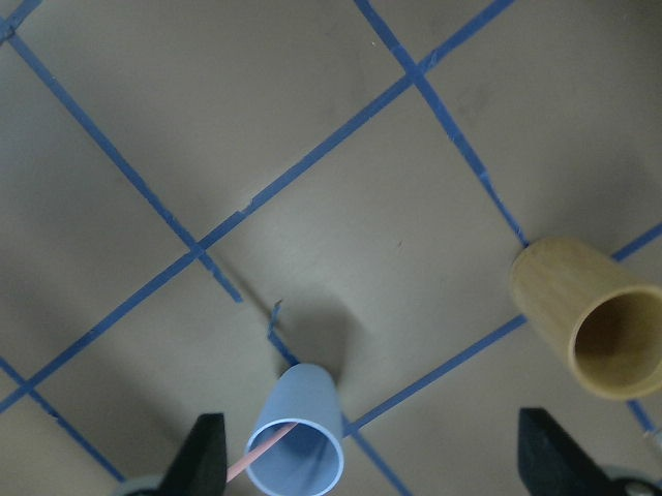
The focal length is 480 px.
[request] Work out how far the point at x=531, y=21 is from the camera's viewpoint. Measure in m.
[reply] 0.382
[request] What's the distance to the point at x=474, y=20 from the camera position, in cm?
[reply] 38.3
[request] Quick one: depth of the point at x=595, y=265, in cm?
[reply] 35.6
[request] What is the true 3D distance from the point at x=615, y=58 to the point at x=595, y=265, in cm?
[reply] 17.4
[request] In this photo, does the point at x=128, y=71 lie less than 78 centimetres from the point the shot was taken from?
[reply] yes
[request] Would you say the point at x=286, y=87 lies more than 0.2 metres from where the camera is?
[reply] yes
